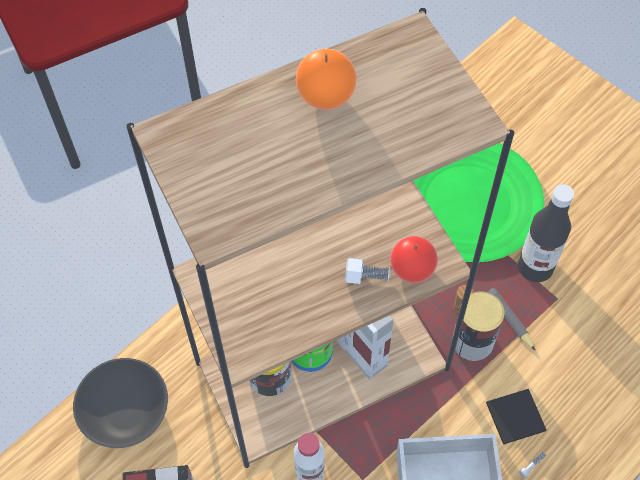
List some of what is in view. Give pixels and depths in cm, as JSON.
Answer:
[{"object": "bolt", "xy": [362, 271], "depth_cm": 131.1}, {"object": "marker", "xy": [513, 320], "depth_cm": 164.4}]

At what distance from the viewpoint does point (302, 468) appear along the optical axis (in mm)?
1464

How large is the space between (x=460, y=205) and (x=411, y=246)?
49.2cm

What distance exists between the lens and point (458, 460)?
5.074 feet

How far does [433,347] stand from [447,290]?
11.1 centimetres

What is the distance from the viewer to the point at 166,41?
122.00 inches

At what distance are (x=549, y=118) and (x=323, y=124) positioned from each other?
2.941 feet

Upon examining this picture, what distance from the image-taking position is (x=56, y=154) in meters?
2.902

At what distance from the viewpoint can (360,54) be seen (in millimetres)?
1111

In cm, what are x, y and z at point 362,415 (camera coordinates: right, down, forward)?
(6.6, 27.1, 158.5)

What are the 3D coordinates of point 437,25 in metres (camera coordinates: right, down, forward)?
(0.357, -0.652, 3.122)

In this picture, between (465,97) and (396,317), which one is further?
(396,317)

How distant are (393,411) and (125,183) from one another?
58.47 inches

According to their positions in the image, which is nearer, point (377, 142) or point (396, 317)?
point (377, 142)

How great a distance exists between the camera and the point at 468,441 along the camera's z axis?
59.46 inches

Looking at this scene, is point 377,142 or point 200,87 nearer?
point 377,142

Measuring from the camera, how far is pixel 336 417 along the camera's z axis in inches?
61.87

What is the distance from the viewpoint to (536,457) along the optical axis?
154.3 centimetres
